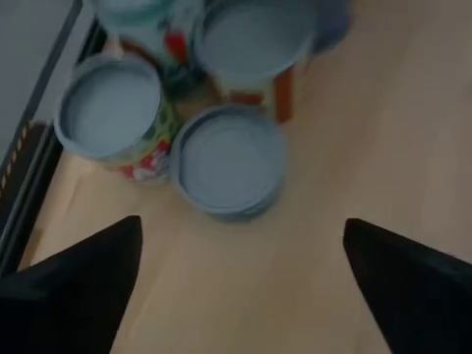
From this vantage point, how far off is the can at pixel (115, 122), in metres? Approximately 0.169 m.
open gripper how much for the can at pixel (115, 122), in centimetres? Approximately 6.5 cm.
